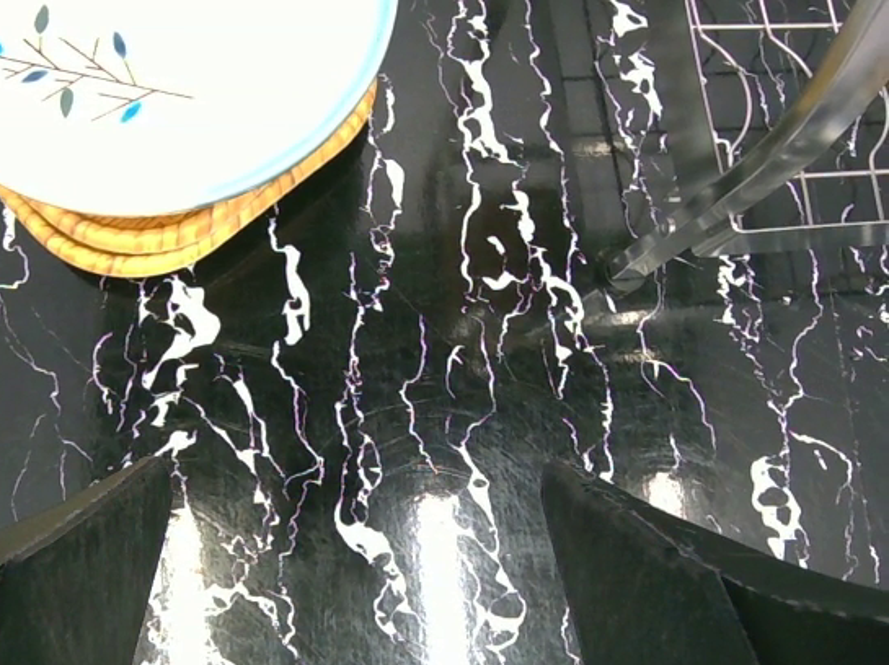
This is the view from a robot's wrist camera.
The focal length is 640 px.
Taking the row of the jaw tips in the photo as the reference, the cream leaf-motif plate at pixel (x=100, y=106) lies above it.
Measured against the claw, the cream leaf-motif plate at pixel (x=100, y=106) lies left.
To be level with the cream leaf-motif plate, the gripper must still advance 16.9 cm.
